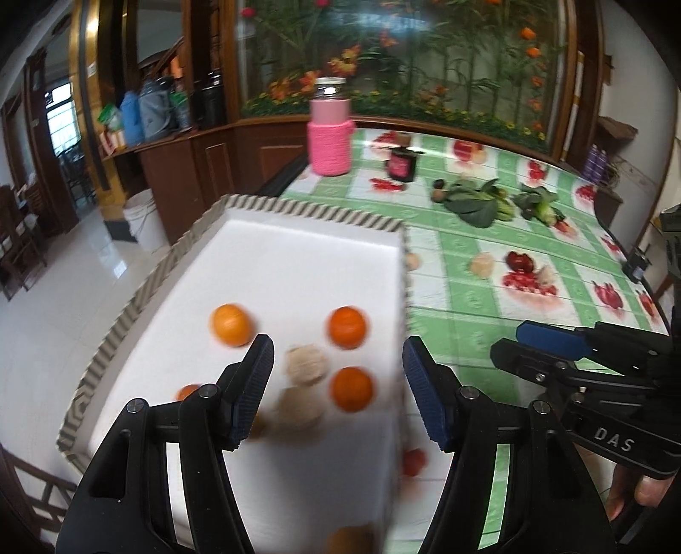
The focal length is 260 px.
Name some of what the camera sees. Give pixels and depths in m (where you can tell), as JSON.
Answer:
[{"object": "orange", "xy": [352, 389], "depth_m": 0.155}, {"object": "white tray", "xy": [298, 264], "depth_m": 0.267}, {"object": "smaller reddish-orange fruit", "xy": [187, 391]}]

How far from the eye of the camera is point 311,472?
131 millimetres

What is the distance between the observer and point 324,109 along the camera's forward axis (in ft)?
1.232

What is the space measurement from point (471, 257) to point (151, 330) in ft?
1.174

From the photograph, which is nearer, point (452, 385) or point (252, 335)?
point (452, 385)

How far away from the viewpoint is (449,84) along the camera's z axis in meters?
0.953

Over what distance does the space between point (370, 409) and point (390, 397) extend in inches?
0.71

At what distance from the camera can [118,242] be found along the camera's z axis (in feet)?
5.230

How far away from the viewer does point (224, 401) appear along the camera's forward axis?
7.1 cm

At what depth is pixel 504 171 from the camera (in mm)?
500

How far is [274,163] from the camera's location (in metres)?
1.267

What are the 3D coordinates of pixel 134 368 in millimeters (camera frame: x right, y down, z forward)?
(-169, 75, 160)

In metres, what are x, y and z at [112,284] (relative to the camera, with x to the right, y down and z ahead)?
(-1.488, 0.035, 1.258)

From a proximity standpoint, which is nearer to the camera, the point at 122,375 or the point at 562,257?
the point at 122,375

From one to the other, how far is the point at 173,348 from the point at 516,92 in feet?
5.480

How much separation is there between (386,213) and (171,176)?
4.462ft

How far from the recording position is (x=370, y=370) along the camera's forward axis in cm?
18.9

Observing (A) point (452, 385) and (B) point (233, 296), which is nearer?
(A) point (452, 385)
